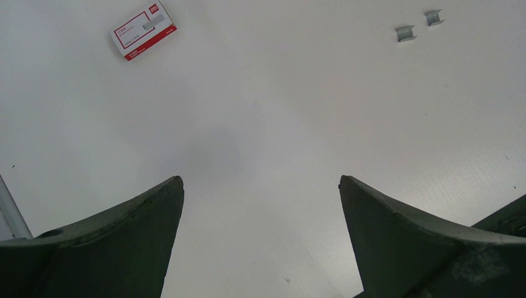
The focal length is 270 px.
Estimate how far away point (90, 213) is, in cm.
31.0
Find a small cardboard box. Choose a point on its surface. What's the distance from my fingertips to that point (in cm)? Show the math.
Where the fingertips would meet: at (261, 182), depth ≈ 14.9 cm
Small cardboard box: at (148, 26), depth ≈ 30.1 cm
Forward = object depth - fingertip depth = 30.1 - 14.9 = 15.2 cm
Right of the fingertips ≈ -13.0 cm
Down from the fingertips ≈ -15.9 cm
Straight-line distance = sqrt(forward^2 + right^2 + down^2) = sqrt(15.2^2 + (-13.0)^2 + (-15.9)^2) = 25.6 cm
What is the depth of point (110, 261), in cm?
7.9
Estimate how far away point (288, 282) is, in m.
0.29
